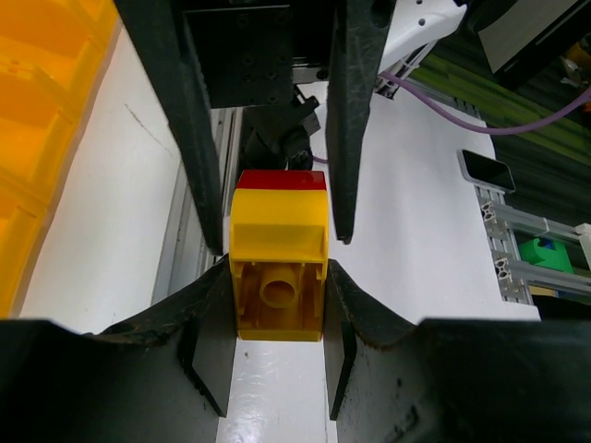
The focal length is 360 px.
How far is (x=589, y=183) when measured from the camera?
3020mm

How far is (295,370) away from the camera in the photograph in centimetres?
43.0

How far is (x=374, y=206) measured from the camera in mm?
605

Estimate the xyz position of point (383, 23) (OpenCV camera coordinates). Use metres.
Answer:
(0.028, -0.065, 0.116)

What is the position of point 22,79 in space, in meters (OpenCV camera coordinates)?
(-0.274, -0.146, 0.361)

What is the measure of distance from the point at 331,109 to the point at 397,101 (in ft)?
2.27

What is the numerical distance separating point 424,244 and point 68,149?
1.770 feet

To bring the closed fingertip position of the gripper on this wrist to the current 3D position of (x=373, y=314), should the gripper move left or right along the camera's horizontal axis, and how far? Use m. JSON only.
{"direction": "right", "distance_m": 0.025}

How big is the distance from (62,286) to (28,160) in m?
0.15

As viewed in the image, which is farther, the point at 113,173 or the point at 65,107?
the point at 113,173

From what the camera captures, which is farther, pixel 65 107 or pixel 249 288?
pixel 65 107

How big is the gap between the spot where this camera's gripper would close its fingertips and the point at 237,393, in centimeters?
30.0

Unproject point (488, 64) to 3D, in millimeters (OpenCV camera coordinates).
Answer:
(1718, -1427, 3188)

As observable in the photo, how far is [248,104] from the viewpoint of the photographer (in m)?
0.18

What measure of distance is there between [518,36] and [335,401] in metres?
3.74

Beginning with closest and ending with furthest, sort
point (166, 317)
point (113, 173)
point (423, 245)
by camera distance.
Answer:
point (166, 317) → point (113, 173) → point (423, 245)

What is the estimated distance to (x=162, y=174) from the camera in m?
0.47

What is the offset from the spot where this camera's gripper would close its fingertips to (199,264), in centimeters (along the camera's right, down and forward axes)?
(-11.4, 3.3, 30.1)

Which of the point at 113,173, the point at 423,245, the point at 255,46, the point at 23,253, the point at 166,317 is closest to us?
the point at 166,317

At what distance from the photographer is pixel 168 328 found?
2.92 inches

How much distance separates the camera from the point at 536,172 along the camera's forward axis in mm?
2714

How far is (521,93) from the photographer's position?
321.1 centimetres

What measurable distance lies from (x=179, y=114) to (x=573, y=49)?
484.1 cm

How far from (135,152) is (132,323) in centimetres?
43.6

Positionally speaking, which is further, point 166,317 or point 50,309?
point 50,309

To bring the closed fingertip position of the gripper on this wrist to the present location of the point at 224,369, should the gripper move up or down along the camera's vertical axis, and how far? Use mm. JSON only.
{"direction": "down", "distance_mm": 28}

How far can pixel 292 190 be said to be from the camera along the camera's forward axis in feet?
0.41
